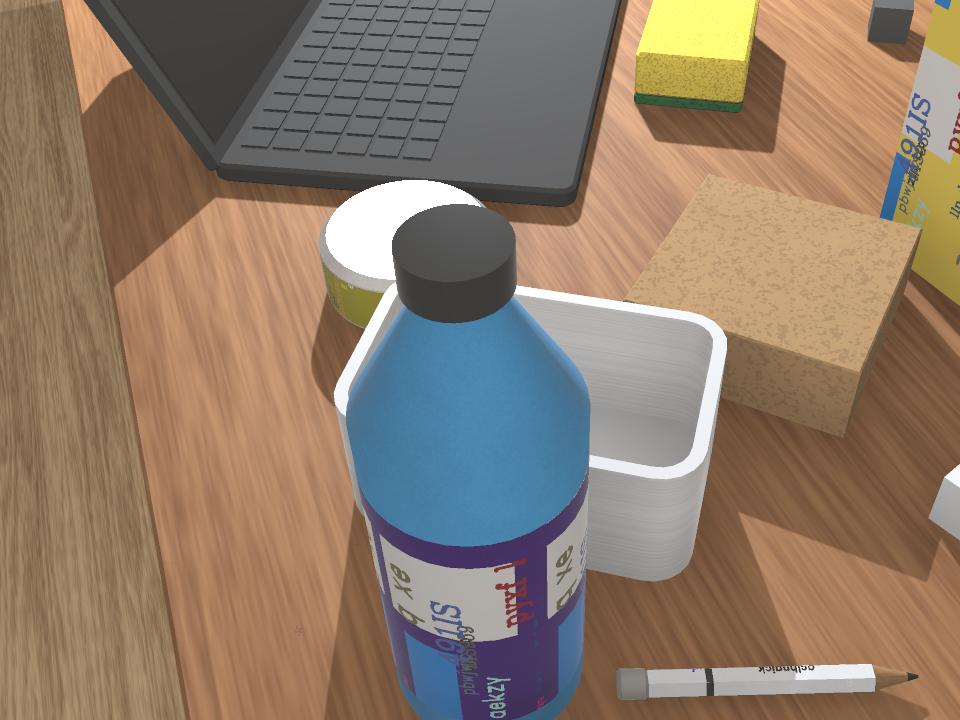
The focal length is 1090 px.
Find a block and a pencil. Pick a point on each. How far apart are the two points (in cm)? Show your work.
Block: at (890, 21), depth: about 67.9 cm
Pencil: at (756, 680), depth: about 37.4 cm
Gap across the image: about 35.8 cm
Depth gap = 67.9 - 37.4 = 30.5 cm
Total distance = sqrt(gap across the image^2 + depth gap^2) = sqrt(35.8^2 + 30.5^2) = 47.0 cm
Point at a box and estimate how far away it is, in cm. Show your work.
Pixel: (785, 294)
Edge pixels: (654, 256), (885, 334)
Apparent size = sqrt((885 - 654)^2 + (334 - 256)^2) = 244 px
Real size: about 10.4 cm
Distance from the camera = focal length * real size / apparent size = 1090 * 10.4 / 244 = 46.5 cm
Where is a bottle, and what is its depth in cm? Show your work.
Pixel: (474, 479)
Edge pixels: (354, 462), (588, 462)
Apparent size = 588 - 354 = 234 px
Real size: about 6.4 cm
Distance from the camera = focal length * real size / apparent size = 1090 * 6.4 / 234 = 29.8 cm
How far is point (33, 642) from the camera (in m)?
1.265
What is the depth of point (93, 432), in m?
1.497
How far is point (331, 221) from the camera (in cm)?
52.9
